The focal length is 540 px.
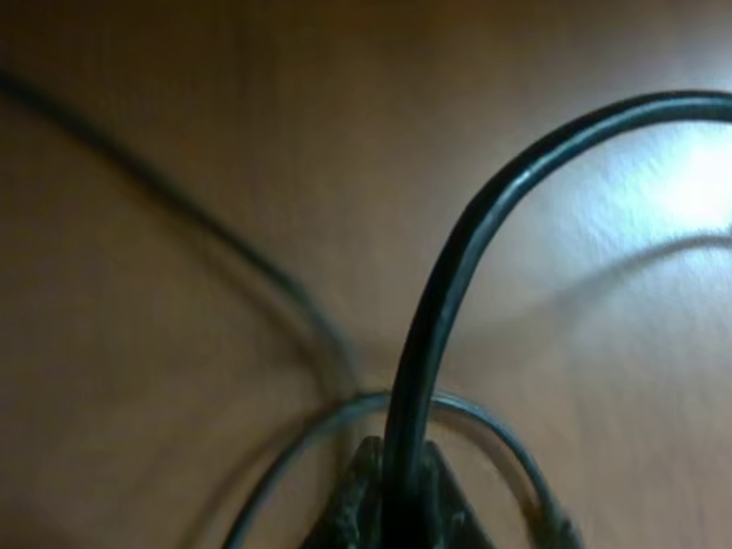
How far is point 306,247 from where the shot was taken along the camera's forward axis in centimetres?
22.9

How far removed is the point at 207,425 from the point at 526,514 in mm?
137

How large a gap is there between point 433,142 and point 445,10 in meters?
0.065

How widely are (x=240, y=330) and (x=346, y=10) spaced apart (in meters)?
0.149

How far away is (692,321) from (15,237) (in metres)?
0.293

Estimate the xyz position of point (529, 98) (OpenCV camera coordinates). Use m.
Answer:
(0.077, -0.083, 0.248)

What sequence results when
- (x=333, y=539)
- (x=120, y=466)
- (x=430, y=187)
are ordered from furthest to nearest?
(x=430, y=187)
(x=120, y=466)
(x=333, y=539)

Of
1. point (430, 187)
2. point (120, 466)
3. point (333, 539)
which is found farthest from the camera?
point (430, 187)

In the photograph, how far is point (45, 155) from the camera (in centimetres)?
22.2

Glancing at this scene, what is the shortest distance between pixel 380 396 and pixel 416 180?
3.71 inches

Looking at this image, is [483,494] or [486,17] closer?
[483,494]

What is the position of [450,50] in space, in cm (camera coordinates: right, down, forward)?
(3.9, -10.4, 24.6)

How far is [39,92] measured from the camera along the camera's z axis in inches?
8.83

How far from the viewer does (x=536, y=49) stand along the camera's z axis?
0.824 ft

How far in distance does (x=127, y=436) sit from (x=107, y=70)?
0.147 meters

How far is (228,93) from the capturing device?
0.233 m

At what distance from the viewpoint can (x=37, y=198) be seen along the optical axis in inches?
8.65

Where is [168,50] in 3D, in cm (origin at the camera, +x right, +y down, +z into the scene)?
(-8.3, -9.4, 23.2)

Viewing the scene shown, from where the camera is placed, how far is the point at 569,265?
24.0 centimetres

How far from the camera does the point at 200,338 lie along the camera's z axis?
0.220 metres

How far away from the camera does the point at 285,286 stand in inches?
8.88

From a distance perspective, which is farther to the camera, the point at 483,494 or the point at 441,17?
the point at 441,17
